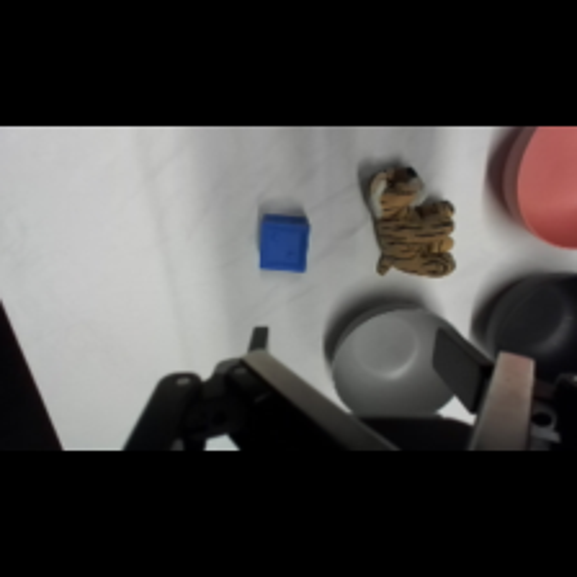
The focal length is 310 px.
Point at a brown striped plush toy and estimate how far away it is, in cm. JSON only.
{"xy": [413, 238], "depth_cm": 34.6}
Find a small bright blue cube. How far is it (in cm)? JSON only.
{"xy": [284, 238], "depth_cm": 36.0}
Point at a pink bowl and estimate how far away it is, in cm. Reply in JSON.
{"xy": [542, 166], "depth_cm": 37.3}
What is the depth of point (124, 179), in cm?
38.0
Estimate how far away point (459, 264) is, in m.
0.42
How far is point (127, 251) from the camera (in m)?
0.41
